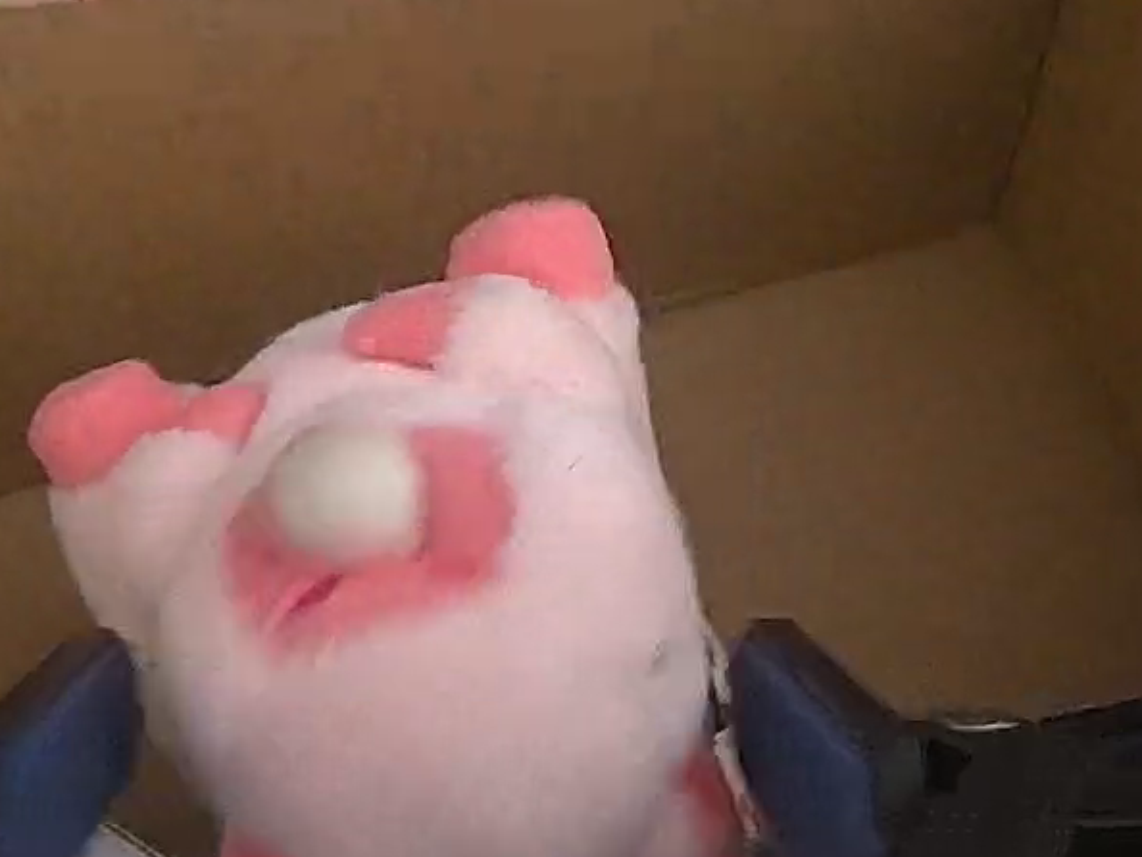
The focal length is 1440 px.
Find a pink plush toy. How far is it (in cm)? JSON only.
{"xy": [439, 577], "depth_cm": 11.8}
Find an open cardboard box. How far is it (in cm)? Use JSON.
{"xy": [823, 58], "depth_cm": 22.6}
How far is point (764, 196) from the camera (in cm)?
25.4
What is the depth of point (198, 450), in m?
0.132
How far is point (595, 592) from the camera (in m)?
0.118
